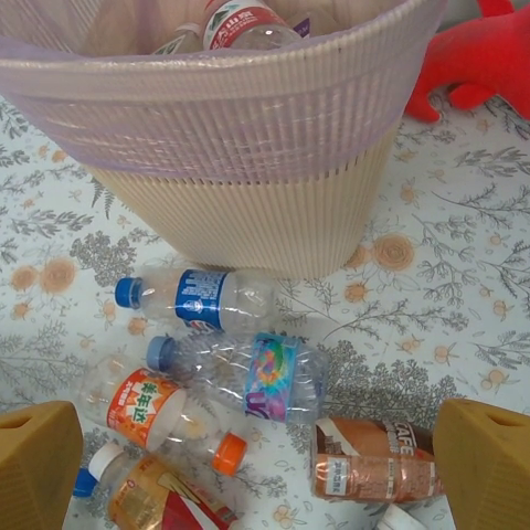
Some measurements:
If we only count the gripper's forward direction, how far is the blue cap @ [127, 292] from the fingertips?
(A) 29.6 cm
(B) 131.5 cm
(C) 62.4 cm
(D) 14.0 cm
A
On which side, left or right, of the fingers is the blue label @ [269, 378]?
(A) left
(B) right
B
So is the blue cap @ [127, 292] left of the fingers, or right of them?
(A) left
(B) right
A
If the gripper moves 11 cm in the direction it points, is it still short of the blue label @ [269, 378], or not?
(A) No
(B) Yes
B
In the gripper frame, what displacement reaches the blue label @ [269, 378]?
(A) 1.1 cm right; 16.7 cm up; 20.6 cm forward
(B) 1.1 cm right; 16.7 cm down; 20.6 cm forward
B
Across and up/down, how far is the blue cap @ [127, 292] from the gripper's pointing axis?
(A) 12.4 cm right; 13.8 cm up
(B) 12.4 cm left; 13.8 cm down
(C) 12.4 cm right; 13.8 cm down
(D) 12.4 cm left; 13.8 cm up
B
